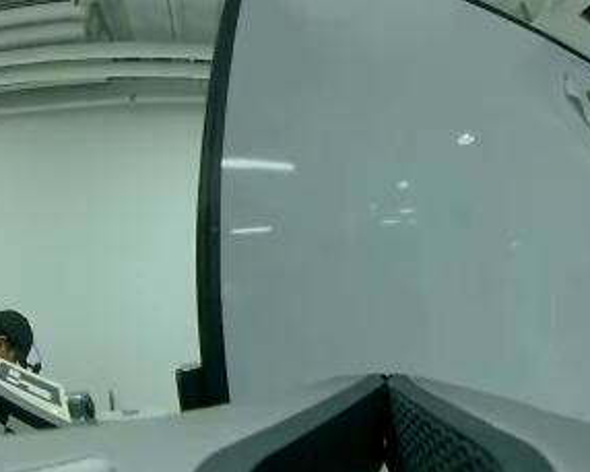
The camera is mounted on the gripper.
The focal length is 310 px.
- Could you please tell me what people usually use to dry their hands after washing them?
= A towel
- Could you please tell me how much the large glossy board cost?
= I'm sorry, but I can't tell its price from the photo.
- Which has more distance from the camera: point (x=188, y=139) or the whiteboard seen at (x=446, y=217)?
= point (x=188, y=139)
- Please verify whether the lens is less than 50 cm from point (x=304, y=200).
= Yep
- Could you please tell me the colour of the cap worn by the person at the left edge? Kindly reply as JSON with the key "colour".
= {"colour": "black"}
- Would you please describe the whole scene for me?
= This is an indoor space with pale walls and light-coloured pipes or ducts running near the ceiling. A large, glossy panel with a dark frame fills much of the view and reflects several lights. Part of a person is visible at the lower left, and dark gripper parts, one with a textured surface, are at the bottom.
